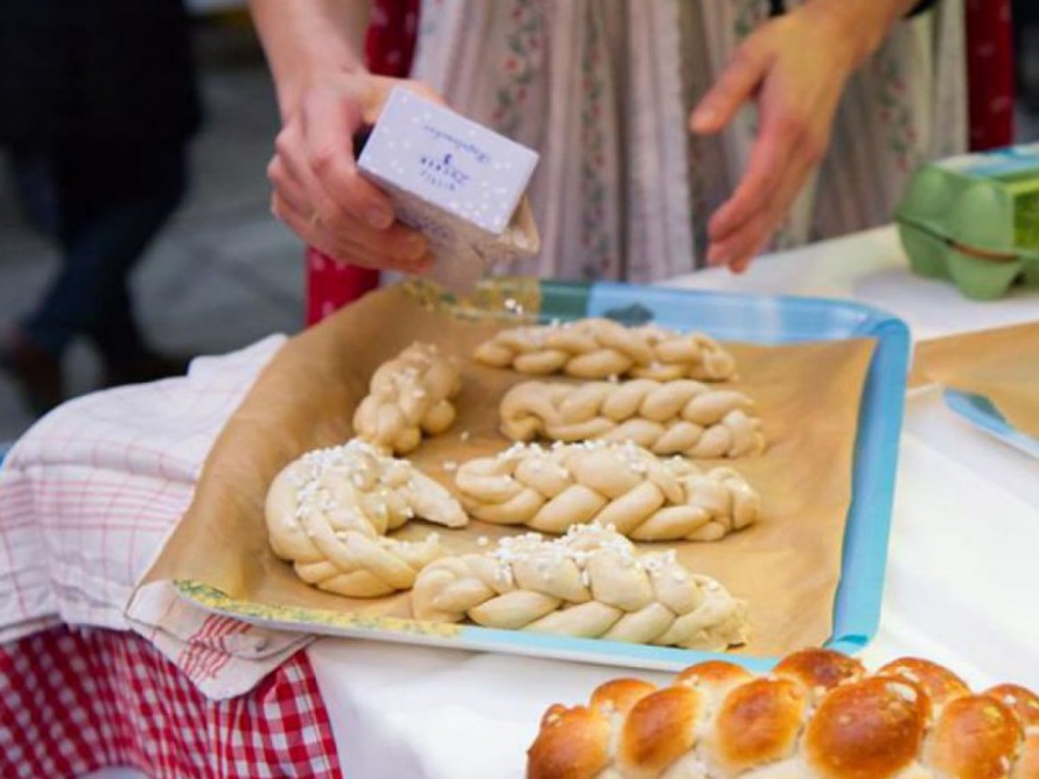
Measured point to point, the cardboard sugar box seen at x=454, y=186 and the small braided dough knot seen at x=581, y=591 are 0.7 ft apart.
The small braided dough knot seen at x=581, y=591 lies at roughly 3.7 ft from the camera.
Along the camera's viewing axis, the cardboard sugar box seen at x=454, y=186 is 4.0 ft out.
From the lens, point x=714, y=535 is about 4.0 ft away.
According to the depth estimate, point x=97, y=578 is 4.1 ft from the camera.
